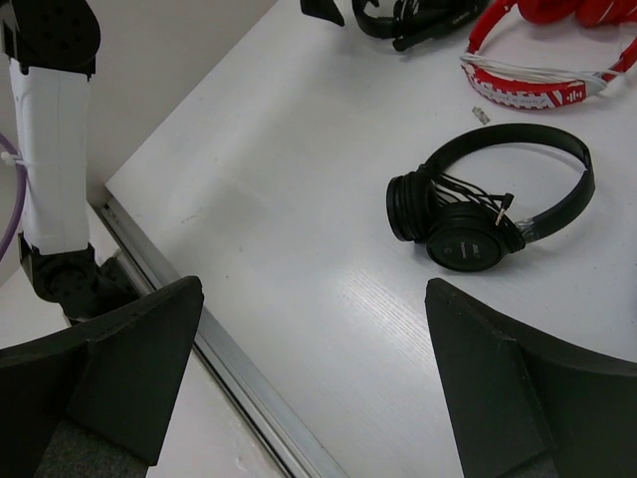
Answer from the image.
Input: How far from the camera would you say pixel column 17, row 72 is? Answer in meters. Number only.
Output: 0.352
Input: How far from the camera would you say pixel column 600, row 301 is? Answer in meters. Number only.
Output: 0.318
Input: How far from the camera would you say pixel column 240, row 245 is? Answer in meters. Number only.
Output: 0.514
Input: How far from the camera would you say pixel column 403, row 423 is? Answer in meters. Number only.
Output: 0.336
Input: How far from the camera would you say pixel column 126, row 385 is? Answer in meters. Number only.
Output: 0.095
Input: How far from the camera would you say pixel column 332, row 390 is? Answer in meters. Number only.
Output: 0.375
